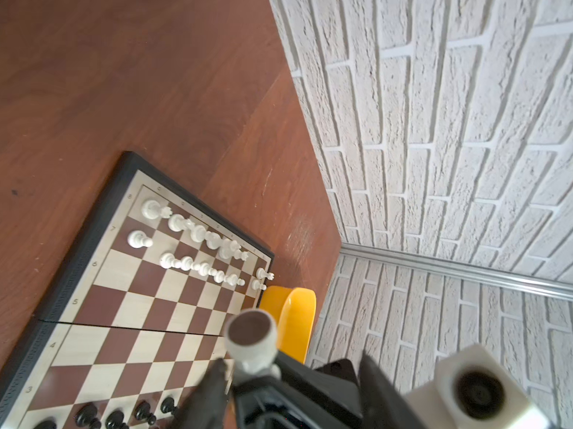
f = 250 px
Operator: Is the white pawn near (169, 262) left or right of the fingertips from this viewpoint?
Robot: Left.
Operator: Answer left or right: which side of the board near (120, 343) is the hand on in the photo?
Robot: Right.
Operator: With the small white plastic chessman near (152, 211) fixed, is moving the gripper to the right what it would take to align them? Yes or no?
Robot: No.
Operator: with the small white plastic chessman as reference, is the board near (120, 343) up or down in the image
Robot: Down.
